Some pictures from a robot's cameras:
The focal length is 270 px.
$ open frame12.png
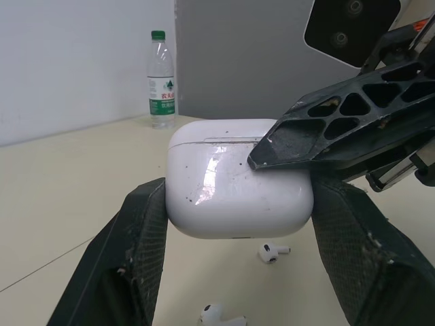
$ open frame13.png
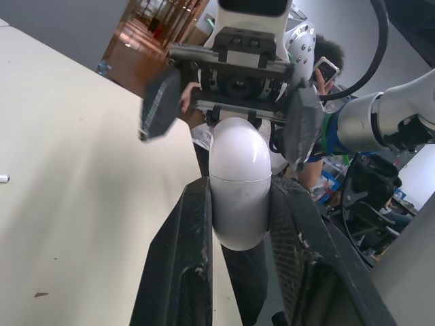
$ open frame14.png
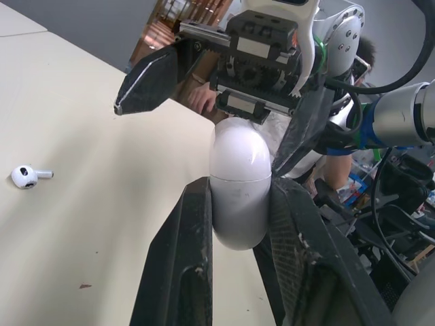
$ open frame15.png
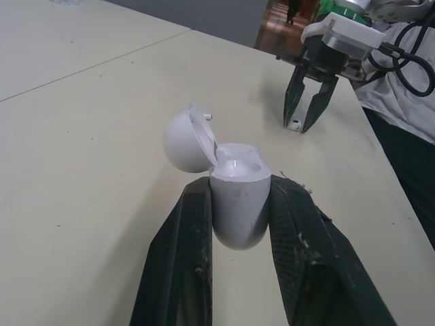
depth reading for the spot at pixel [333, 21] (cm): 23.9
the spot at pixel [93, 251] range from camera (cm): 15.3
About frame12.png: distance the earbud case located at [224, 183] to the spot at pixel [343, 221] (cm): 3.7
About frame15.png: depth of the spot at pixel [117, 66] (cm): 36.2
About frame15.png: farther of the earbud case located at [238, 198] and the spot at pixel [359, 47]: spot at pixel [359, 47]
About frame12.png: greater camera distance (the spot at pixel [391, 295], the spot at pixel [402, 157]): spot at pixel [402, 157]
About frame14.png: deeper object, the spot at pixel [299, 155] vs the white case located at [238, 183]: spot at pixel [299, 155]
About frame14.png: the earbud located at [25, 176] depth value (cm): 20.9
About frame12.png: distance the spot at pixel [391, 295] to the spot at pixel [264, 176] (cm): 4.5
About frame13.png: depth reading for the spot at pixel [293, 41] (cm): 24.3
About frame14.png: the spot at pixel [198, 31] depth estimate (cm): 15.0
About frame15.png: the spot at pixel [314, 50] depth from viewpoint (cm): 28.5
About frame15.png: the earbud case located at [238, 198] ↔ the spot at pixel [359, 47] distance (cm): 23.5
